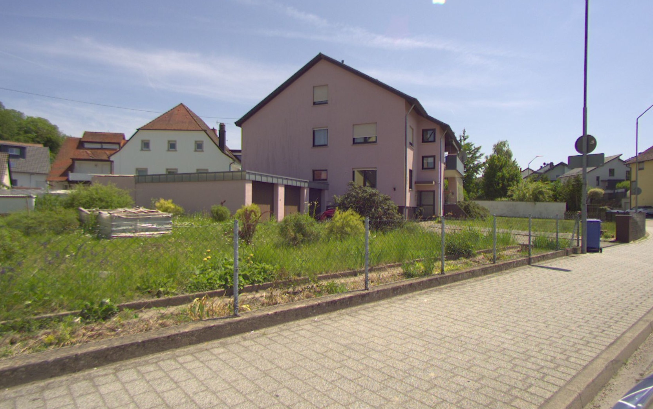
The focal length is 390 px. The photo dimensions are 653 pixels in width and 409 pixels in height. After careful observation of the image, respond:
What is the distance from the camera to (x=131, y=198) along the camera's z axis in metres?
18.4

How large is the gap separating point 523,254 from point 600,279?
229cm

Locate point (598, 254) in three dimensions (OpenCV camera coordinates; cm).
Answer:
(825, 145, 1200)

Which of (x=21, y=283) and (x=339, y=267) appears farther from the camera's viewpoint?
(x=339, y=267)

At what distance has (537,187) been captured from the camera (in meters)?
41.5

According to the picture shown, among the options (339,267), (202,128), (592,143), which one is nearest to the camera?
(339,267)

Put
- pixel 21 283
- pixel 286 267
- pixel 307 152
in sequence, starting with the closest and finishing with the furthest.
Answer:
1. pixel 21 283
2. pixel 286 267
3. pixel 307 152

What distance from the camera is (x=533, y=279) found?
751 cm

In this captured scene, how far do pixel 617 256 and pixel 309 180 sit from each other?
18747 mm

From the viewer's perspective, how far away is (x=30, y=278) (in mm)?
4511

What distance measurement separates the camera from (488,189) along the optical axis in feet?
164

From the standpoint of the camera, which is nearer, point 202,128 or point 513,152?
point 202,128

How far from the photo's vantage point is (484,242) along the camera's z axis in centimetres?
1194

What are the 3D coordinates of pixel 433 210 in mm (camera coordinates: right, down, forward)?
(7721, 415, 28365)

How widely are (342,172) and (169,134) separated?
2718cm

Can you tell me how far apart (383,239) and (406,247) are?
1.74 metres

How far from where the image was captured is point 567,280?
7.53 metres

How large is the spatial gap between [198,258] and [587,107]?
12.5 meters

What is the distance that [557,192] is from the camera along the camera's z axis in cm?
4935

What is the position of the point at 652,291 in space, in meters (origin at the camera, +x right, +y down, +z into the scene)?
(5.58, 1.44, 6.80)

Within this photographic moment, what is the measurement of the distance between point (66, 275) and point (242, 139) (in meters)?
26.0

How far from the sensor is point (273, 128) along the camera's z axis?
2874 cm

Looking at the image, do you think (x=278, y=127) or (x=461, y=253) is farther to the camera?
(x=278, y=127)
